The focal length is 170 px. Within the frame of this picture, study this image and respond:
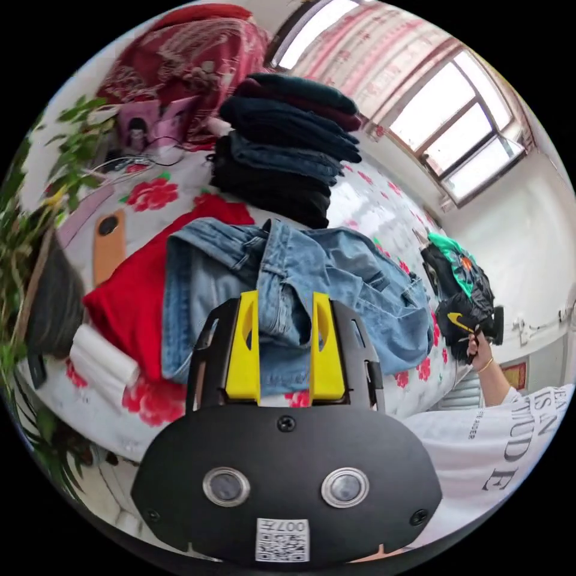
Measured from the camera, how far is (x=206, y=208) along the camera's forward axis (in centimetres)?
30.1

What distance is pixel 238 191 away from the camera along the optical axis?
1.121 ft

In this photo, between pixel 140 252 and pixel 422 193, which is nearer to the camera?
pixel 140 252

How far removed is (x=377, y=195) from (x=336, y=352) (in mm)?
1124

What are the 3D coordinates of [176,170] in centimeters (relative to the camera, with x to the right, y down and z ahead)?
(-31.9, -34.3, 33.4)

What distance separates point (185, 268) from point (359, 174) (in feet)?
3.857

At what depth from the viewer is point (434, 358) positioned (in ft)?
1.598

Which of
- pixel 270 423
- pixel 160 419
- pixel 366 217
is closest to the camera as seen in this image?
pixel 270 423

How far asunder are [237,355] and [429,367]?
70.3 centimetres

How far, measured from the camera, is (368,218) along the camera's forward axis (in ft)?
2.121

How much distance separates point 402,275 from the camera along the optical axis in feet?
1.845

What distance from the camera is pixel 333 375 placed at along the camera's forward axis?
0.223 ft

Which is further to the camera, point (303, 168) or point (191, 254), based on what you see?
point (303, 168)

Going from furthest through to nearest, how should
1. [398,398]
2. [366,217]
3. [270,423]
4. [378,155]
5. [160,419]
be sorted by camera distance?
[378,155]
[366,217]
[398,398]
[160,419]
[270,423]

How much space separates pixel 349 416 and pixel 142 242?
1.257ft

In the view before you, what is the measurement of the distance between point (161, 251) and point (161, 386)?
218mm

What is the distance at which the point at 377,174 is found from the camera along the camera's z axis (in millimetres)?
1113

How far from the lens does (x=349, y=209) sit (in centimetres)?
61.0

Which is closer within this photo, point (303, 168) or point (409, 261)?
point (303, 168)

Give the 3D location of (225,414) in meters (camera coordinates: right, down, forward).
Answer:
(-0.022, 0.042, 0.047)

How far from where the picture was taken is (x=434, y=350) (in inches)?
19.79

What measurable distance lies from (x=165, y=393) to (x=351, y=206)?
2.683 feet

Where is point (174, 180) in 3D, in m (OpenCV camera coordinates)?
(-0.299, -0.289, 0.320)
